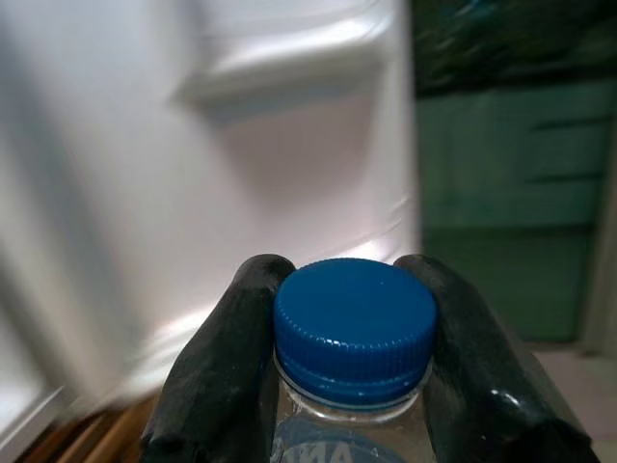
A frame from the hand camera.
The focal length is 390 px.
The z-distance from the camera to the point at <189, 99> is 24.0 cm.
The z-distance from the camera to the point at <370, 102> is 29.1 cm.
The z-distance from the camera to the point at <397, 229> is 34.9 cm.
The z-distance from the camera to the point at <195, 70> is 23.3 cm.
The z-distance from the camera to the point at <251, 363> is 5.9 cm.
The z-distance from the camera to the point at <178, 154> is 25.3 cm.
